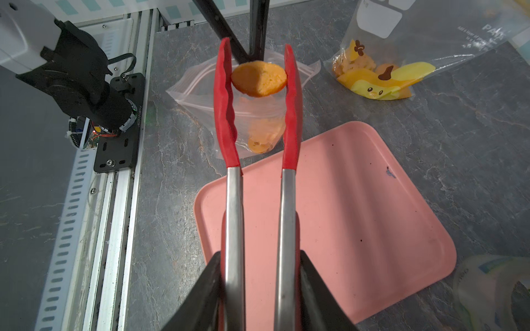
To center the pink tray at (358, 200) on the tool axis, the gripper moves 14.1 cm to the right and 8.1 cm down.
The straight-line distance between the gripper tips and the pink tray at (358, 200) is 22.5 cm.
